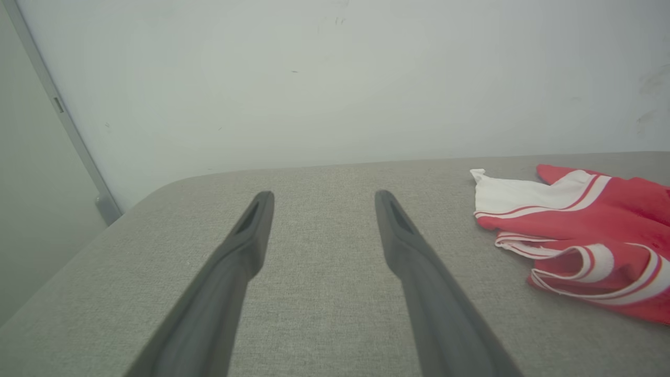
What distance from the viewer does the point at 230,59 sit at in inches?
22.46

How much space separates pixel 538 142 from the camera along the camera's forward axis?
2.065ft

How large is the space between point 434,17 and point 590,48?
0.361 meters

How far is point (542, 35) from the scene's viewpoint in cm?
52.0

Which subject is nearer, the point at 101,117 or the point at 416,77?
the point at 416,77

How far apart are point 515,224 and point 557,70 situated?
518mm

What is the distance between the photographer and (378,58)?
1.828 ft

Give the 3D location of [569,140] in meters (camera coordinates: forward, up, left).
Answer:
(0.623, 0.105, -0.600)

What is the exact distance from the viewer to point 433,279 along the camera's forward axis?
66 millimetres

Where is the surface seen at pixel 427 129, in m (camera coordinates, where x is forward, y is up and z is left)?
(0.627, 0.129, -0.233)

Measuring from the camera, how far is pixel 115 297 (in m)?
0.258

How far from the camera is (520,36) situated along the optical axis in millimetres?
524

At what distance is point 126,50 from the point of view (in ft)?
1.855

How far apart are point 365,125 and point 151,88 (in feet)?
1.742

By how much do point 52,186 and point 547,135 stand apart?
1.245 m

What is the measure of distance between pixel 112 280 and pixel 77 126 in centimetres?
64.3

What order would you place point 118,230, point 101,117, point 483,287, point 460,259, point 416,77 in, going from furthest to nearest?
point 101,117 → point 416,77 → point 118,230 → point 460,259 → point 483,287

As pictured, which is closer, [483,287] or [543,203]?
[483,287]

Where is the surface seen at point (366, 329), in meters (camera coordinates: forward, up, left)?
(0.207, -0.121, -0.027)

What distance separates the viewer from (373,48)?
549 mm

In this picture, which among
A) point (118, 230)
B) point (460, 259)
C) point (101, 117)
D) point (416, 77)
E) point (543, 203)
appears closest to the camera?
point (460, 259)

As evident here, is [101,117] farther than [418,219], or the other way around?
[101,117]

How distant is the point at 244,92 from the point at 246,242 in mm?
603
